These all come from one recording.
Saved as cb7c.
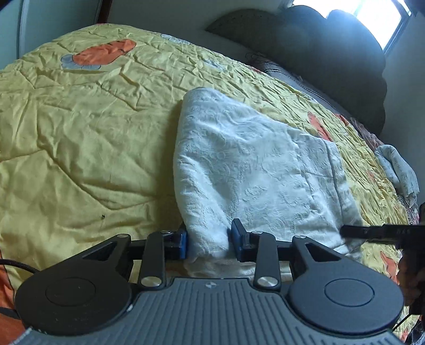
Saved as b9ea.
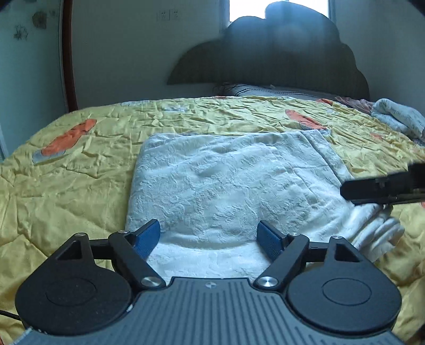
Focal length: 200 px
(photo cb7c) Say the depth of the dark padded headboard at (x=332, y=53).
about 1.081m

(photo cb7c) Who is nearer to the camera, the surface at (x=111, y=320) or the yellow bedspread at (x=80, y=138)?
the surface at (x=111, y=320)

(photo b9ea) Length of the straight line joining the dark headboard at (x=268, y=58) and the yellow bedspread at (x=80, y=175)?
about 1.489m

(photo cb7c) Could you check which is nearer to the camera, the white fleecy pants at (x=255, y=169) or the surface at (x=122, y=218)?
the surface at (x=122, y=218)

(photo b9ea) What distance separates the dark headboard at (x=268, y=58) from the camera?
about 1.247m

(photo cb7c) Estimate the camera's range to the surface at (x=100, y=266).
about 0.063m

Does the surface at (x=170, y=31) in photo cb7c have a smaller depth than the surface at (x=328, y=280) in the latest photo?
no

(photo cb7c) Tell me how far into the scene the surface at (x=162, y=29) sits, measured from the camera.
about 1.050m

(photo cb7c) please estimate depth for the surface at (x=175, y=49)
about 0.454m

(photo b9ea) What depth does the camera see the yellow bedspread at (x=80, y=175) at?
about 0.232m

